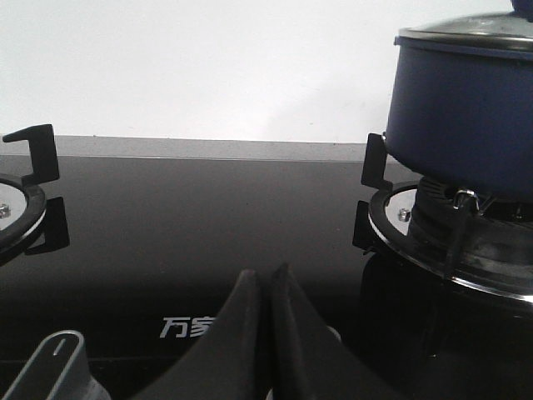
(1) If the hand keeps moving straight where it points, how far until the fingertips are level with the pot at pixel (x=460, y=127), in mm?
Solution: 145
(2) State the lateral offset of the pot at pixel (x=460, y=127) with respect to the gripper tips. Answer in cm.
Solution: right: 11.8
